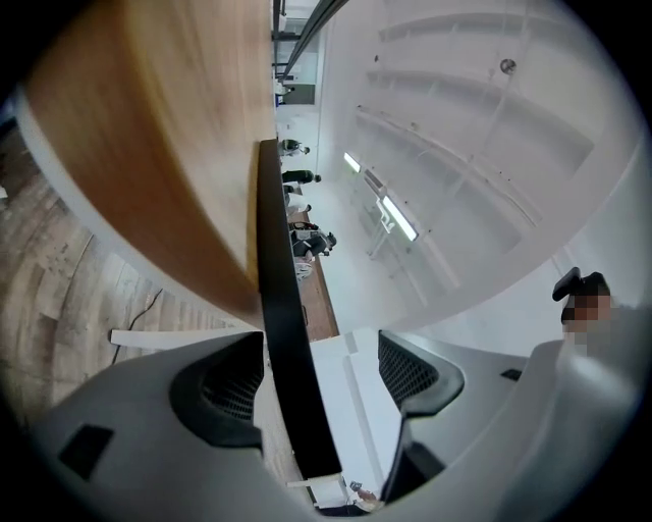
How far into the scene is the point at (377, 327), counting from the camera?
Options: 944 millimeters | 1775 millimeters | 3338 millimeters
3338 millimeters
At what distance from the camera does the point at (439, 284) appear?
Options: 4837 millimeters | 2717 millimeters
2717 millimeters
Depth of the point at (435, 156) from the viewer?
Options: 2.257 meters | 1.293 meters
2.257 meters
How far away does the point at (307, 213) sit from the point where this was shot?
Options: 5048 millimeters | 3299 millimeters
5048 millimeters
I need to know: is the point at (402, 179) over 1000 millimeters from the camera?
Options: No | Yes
Yes
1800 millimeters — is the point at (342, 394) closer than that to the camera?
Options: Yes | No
No
